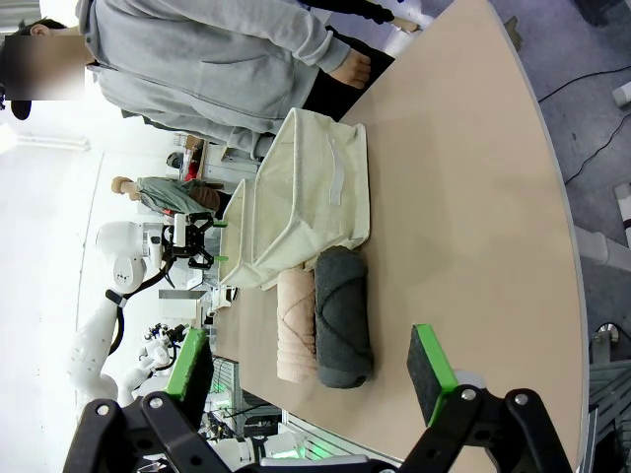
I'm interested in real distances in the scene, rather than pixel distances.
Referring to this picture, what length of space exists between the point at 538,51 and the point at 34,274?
5752mm

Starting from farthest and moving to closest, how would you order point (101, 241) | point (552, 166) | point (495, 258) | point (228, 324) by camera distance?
point (228, 324)
point (101, 241)
point (495, 258)
point (552, 166)

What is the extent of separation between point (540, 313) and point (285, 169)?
60.2 centimetres

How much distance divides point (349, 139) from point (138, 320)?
4.812m

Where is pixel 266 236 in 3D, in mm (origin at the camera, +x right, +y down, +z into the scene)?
(-107, -17, 769)

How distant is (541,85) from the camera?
1106mm

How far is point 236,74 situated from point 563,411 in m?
0.776

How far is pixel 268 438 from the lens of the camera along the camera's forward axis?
3.389ft

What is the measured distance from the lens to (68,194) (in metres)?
4.477

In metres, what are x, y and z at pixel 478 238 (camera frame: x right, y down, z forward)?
(0.173, -0.005, 0.355)

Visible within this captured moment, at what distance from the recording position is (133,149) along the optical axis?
5.021 meters

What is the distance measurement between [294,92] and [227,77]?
6.55 inches

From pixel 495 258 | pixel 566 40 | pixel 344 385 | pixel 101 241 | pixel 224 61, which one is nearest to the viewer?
pixel 495 258

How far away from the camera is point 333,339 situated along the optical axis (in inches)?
19.27

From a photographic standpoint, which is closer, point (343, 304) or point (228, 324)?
point (343, 304)

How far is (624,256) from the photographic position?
587 mm

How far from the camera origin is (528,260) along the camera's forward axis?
0.294 meters

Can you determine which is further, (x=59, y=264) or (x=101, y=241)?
(x=59, y=264)

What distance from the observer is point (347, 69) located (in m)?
0.641

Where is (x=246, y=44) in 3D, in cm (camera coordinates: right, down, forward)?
(-14.2, -40.8, 64.8)

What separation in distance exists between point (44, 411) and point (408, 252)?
526.7 cm

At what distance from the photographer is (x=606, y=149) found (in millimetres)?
864
